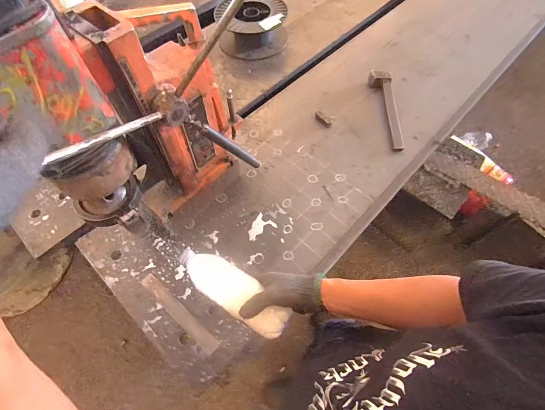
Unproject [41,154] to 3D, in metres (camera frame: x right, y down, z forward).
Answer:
(-0.183, -0.040, 0.239)

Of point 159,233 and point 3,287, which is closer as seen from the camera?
point 159,233

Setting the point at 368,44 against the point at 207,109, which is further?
the point at 368,44

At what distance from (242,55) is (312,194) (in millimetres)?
641

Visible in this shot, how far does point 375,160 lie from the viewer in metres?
0.867

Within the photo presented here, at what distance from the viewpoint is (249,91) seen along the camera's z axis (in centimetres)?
100.5

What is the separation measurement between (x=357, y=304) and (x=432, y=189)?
988mm

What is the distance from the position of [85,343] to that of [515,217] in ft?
6.430

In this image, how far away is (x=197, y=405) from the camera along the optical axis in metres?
1.271

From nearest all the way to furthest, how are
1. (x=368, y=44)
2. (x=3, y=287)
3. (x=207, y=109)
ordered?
(x=207, y=109)
(x=368, y=44)
(x=3, y=287)

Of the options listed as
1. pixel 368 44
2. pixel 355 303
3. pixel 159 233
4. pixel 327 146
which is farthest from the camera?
pixel 368 44

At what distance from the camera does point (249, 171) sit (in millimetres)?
843

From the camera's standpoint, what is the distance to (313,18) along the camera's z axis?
3.984ft

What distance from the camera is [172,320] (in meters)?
0.658

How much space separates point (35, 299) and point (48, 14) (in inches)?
59.66

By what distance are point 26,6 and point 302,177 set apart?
647 mm

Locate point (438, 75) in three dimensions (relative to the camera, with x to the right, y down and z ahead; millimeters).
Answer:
(586, -455, 1064)

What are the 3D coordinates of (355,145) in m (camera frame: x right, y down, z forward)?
(0.249, -0.177, 0.902)

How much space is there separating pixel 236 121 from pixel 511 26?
129.9 centimetres

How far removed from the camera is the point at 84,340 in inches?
54.32

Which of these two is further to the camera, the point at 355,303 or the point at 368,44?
the point at 368,44

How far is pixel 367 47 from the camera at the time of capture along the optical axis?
3.616 feet

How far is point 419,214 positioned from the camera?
1.467 metres
